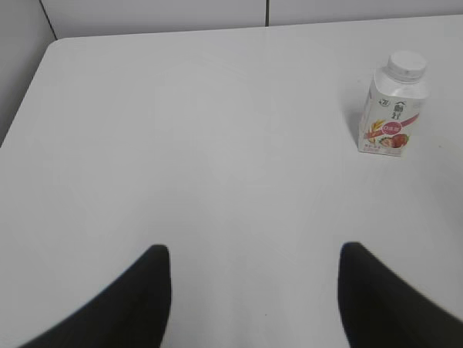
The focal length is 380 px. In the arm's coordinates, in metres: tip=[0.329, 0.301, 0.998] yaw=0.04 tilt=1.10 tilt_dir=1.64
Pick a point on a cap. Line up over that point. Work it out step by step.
Cap: at (406, 66)
Where the gripper would land: below the picture
Gap right in the picture ≈ 0.145 m
Gap up in the picture ≈ 0.260 m
Picture right, in the arm's axes = (cos(yaw), sin(yaw)) = (cos(0.04), sin(0.04)) = (0.999, 0.040)
Picture up, in the arm's axes = (-sin(yaw), cos(yaw)) = (-0.040, 0.999)
Move = gap right × picture right + gap up × picture up = 0.145 × (0.999, 0.040) + 0.260 × (-0.040, 0.999) = (0.134, 0.266) m
Goal = tip + move = (0.329, 0.301) + (0.134, 0.266) = (0.463, 0.567) m
Distance to move = √(0.134² + 0.266²) = 0.298 m
Lined up already (within 0.02 m)? 0.298 ≥ 0.02, so no
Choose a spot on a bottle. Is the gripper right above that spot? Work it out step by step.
Bottle: at (397, 93)
Where the gripper would land: below the picture
Gap right in the picture ≈ 0.136 m
Gap up in the picture ≈ 0.244 m
Picture right, in the arm's axes = (cos(yaw), sin(yaw)) = (cos(0.04), sin(0.04)) = (0.999, 0.040)
Picture up, in the arm's axes = (-sin(yaw), cos(yaw)) = (-0.040, 0.999)
Move = gap right × picture right + gap up × picture up = 0.136 × (0.999, 0.040) + 0.244 × (-0.040, 0.999) = (0.126, 0.249) m
Goal = tip + move = (0.329, 0.301) + (0.126, 0.249) = (0.455, 0.550) m
Distance to move = √(0.126² + 0.249²) = 0.279 m
Lined up (within 0.02 m)? 0.279 ≥ 0.02, so no
